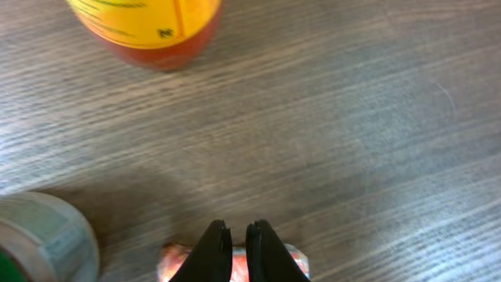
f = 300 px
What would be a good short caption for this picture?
Gripper over a worn wooden tabletop

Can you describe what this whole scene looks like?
A worn, grey-brown wooden surface with light speckled grain fills most of the view, and a few objects sit around its edges. There is a rounded yellow and red object at the top, a pale rounded one with some green at the lower left, and a pinkish one at the bottom. Dark gripper fingers reach in over the pinkish object.

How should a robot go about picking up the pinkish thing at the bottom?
Close the fingers on it gently

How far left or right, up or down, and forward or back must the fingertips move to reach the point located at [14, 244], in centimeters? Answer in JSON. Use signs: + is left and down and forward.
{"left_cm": 7.2, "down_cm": 0.1, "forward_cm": -0.3}

